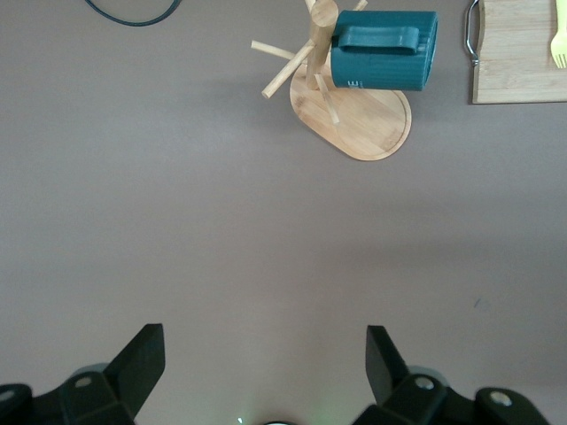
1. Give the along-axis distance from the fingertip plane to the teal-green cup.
0.189 m more.
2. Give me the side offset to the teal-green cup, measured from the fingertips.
It's 0.105 m right.
